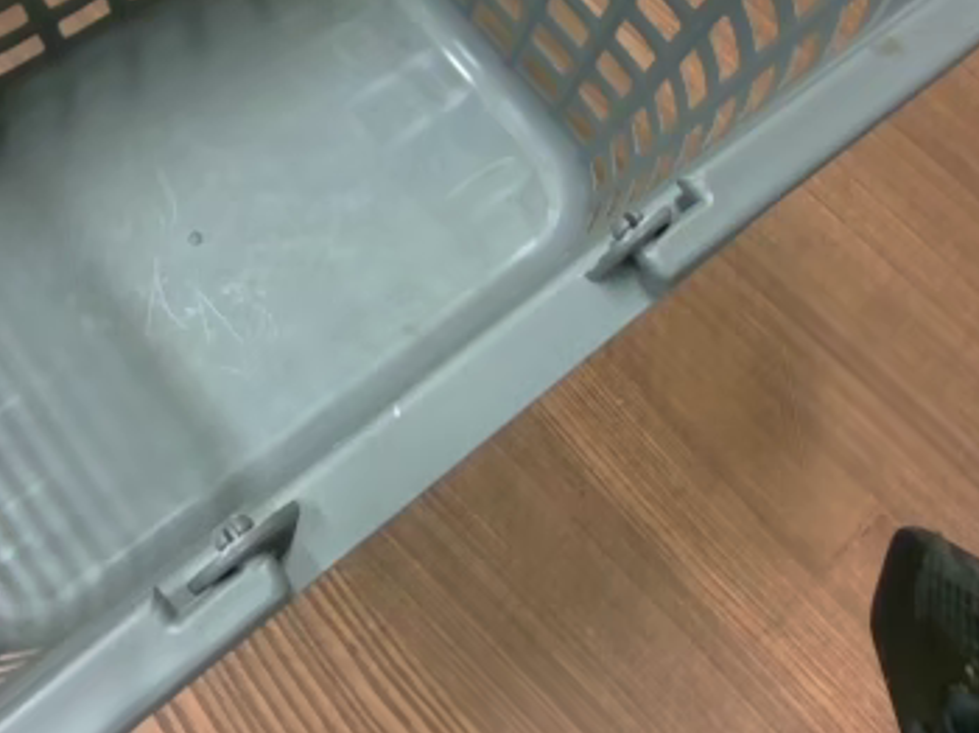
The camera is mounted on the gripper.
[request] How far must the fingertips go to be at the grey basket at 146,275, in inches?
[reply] 14.0 inches.
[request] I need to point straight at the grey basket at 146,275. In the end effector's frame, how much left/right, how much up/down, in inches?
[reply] 5.1 inches left and 4.8 inches down.
